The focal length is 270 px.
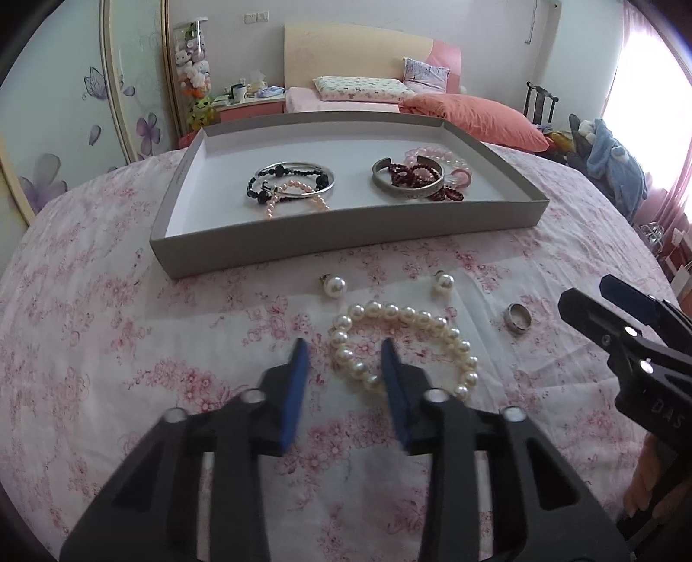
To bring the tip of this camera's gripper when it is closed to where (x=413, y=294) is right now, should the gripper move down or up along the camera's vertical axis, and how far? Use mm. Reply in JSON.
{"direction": "up", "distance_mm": 27}

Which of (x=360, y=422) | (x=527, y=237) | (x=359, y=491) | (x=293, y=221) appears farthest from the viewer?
(x=527, y=237)

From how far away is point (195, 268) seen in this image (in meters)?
0.14

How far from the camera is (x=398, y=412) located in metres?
0.08

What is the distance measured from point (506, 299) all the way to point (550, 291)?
55 mm

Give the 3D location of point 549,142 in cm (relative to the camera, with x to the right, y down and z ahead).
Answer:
(167.2, -114.5, 145.5)

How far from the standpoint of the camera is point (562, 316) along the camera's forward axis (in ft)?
0.34

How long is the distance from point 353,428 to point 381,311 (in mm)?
64

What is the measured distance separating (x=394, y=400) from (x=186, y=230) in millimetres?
183

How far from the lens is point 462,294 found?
0.517ft

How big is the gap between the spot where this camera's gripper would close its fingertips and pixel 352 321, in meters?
0.02

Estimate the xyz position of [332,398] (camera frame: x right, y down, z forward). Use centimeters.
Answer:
(-0.6, 5.4, 11.4)

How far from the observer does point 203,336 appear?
12.7 centimetres

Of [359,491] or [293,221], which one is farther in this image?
[293,221]

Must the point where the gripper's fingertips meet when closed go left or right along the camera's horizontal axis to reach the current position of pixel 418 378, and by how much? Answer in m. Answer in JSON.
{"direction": "right", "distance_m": 0.026}

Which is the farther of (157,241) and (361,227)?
(361,227)

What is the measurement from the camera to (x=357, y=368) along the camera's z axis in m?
0.12

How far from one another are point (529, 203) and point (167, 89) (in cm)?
223.0

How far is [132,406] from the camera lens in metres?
0.10

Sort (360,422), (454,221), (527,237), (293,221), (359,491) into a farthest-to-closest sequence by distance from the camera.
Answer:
(527,237) → (454,221) → (293,221) → (360,422) → (359,491)

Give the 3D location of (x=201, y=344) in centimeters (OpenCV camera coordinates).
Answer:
(-7.6, 3.3, 12.4)

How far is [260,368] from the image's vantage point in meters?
0.12

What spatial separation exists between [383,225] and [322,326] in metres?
0.07

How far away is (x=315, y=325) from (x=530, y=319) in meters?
0.14

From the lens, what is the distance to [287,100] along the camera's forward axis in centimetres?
140.9

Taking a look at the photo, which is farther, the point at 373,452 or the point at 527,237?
the point at 527,237

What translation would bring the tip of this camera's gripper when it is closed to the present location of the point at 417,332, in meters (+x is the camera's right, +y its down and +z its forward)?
(0.040, -0.007, 0.009)
